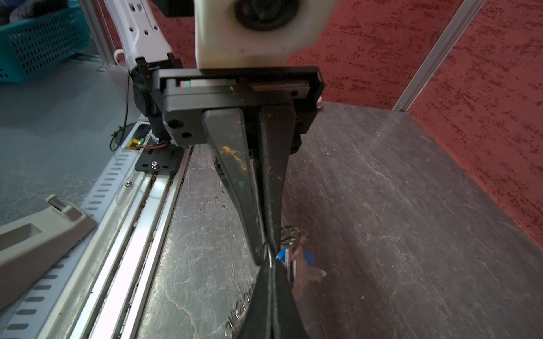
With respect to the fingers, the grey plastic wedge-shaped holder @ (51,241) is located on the left.
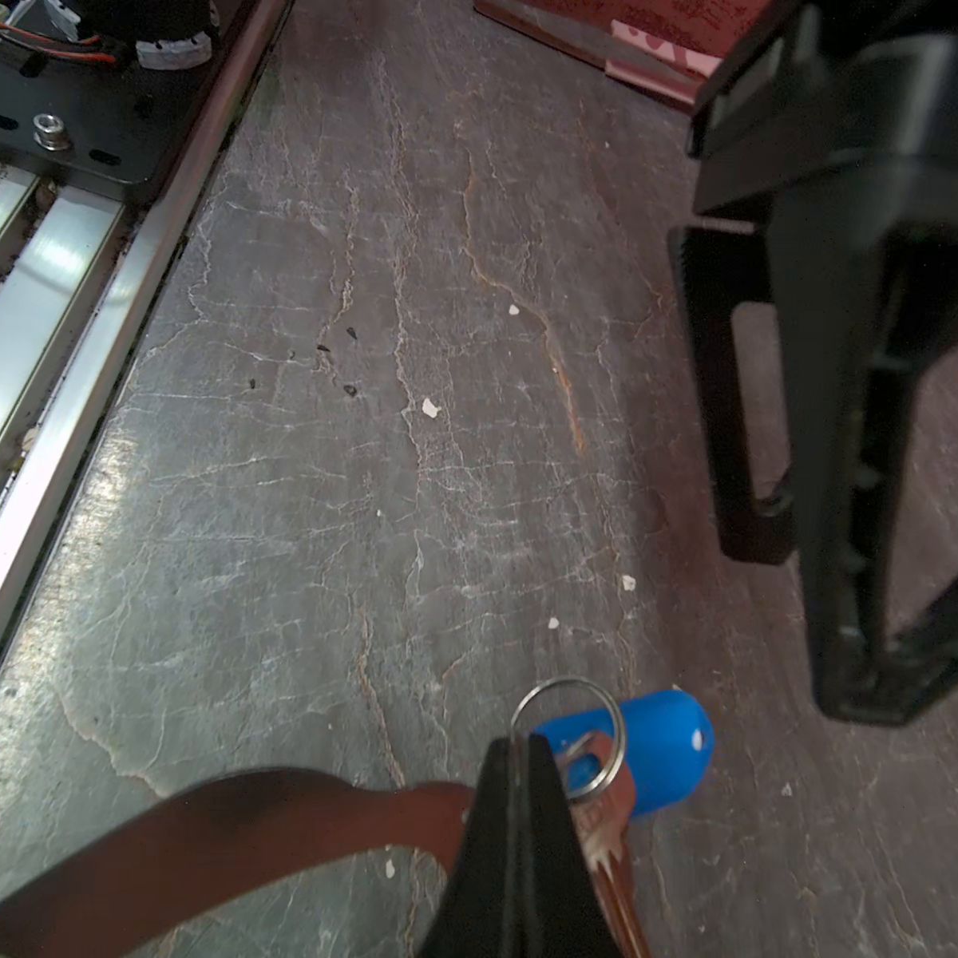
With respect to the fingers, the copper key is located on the right.
